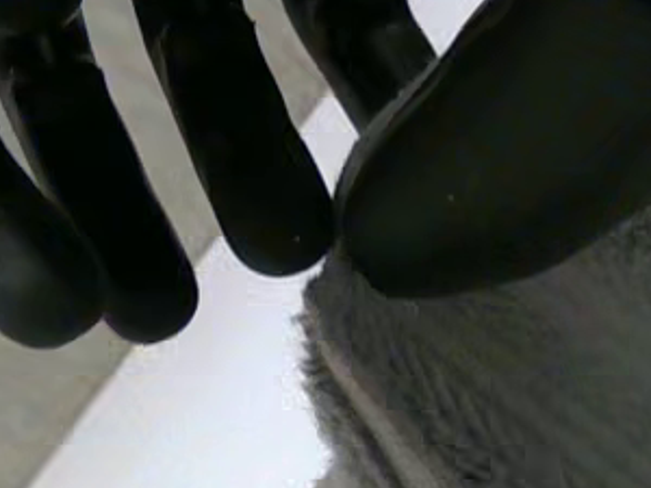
Q1. Tell me how far it is between the spot at pixel x=317, y=118 and the spot at pixel x=278, y=478. Answer in centimeters. Digits only.
A1. 38.7

Q2. Tell me: the spot at pixel x=103, y=430 or the spot at pixel x=267, y=391, which is nearer the camera?
A2. spot at pixel x=267, y=391

Q3. Length of the straight line joining the spot at pixel x=113, y=5 and the spot at pixel x=476, y=3 (centimeters)? Digits only.
A3. 27.6

Q4. Estimate the distance from the camera to the spot at pixel x=476, y=3. Answer in centimeters. Digits only.
A4. 63.0

Q5. How far back from the lens is the spot at pixel x=113, y=5 (centimeters)? Digits only.
A5. 68.1

Q6. How long would a straight line from the spot at pixel x=267, y=391 to the spot at pixel x=291, y=304 be (centimeters)? Digits only.
A6. 6.8

Q7. Which is further off, the spot at pixel x=278, y=478 or the spot at pixel x=291, y=304?
A7. spot at pixel x=291, y=304

Q8. What is the distance between the camera and the spot at pixel x=317, y=118 (centimeters)? Digits only.
A8. 73.3

